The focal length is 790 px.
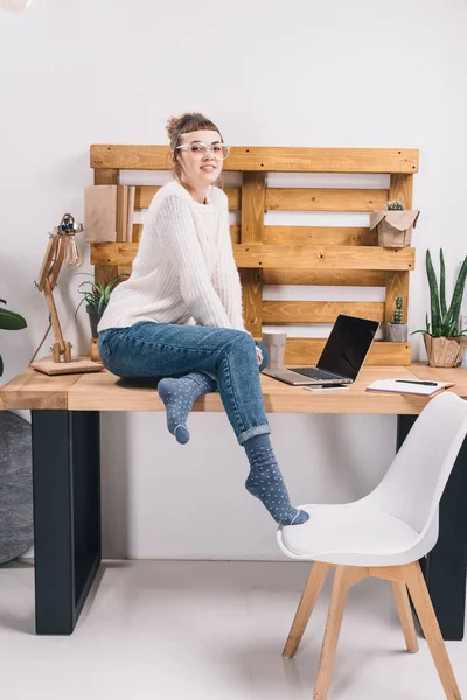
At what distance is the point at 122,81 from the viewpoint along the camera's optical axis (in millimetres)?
3127

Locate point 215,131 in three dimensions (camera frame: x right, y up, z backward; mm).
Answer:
(-64, 775, -2811)

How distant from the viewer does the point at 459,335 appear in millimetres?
3123

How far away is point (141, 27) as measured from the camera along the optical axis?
3.11 m

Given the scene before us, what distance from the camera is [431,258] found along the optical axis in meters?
3.22

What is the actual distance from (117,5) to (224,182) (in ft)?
2.62

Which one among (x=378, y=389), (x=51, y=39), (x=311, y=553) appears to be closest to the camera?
(x=311, y=553)

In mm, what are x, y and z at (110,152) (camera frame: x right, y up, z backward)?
(-479, 769, -3086)

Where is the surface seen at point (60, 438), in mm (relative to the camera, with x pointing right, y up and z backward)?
(-572, -291, -2619)

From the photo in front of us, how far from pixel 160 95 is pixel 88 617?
199 cm

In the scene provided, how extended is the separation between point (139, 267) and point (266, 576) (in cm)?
135

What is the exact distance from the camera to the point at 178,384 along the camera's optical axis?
8.00 ft

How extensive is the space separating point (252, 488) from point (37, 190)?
5.13 feet

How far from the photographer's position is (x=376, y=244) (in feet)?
10.5

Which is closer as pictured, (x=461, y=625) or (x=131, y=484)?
(x=461, y=625)

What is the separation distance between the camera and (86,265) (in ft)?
10.6

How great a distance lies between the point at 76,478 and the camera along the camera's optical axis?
288 centimetres

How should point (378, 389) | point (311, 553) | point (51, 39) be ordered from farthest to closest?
point (51, 39) > point (378, 389) > point (311, 553)

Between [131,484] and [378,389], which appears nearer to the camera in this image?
[378,389]

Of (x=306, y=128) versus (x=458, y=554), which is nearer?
(x=458, y=554)

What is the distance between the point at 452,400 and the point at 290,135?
138 cm

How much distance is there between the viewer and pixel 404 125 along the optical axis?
3.15 m

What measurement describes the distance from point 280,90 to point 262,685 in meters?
2.17
